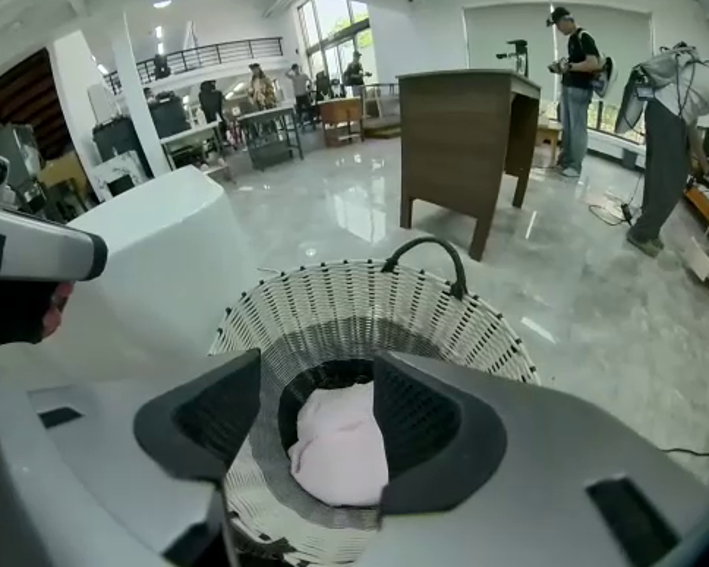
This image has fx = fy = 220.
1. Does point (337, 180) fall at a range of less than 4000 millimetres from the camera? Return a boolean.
True
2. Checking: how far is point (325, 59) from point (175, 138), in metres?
4.703 metres.
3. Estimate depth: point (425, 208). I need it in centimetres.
136.1 centimetres.
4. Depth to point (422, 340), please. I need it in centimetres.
41.7 centimetres.
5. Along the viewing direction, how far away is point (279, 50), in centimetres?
358.9 centimetres.
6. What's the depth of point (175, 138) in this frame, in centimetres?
163.1 centimetres.
